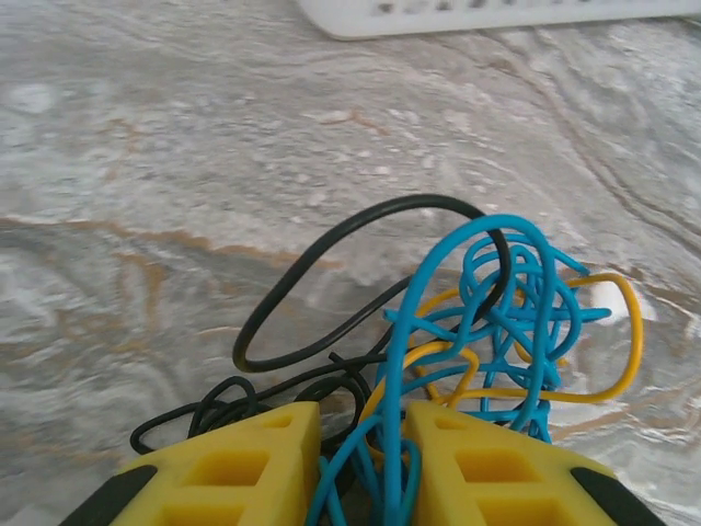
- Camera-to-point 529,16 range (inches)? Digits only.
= 5.8
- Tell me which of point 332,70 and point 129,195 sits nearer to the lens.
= point 129,195
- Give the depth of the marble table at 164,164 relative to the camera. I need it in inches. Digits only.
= 4.6
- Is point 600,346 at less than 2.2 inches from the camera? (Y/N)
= N
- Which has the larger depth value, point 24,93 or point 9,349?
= point 24,93
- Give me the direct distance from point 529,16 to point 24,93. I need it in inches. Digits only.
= 6.2
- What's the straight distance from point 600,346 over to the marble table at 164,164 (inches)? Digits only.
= 5.3
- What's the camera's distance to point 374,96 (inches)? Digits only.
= 5.5
